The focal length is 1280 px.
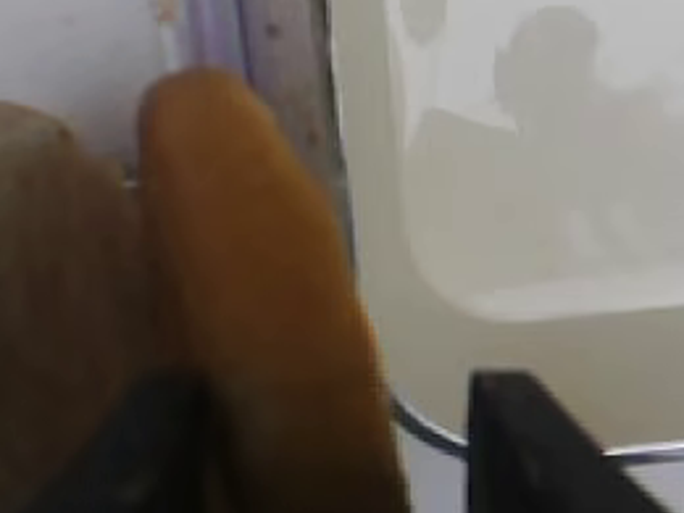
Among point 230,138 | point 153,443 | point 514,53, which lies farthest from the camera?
point 514,53

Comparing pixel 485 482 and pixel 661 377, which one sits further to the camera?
pixel 661 377

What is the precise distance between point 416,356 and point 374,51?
0.155ft

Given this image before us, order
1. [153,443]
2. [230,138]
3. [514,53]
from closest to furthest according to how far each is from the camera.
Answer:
[153,443]
[230,138]
[514,53]

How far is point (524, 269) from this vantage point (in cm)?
20.2

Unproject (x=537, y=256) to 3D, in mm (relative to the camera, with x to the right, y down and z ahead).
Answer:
(30, 0, 201)

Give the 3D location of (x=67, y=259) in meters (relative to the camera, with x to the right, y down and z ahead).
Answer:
(-0.032, 0.000, 0.151)

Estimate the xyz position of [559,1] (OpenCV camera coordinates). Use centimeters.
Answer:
(3.1, -3.6, 18.2)

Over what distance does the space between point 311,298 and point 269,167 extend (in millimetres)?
15

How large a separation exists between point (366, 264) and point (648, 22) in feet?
0.179

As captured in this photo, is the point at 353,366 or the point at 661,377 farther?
the point at 661,377

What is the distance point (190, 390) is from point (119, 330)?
5.3 cm

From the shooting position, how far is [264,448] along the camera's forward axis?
0.109 metres

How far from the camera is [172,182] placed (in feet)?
0.412

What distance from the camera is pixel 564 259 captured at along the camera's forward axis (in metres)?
0.202

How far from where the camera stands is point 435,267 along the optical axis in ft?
0.658

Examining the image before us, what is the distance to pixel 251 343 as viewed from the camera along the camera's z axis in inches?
4.36

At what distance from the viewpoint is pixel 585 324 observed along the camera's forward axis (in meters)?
0.205

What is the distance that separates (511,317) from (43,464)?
0.285 feet

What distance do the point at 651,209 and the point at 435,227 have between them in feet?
0.109

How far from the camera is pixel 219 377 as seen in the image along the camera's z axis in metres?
0.112

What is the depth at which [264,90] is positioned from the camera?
186 mm
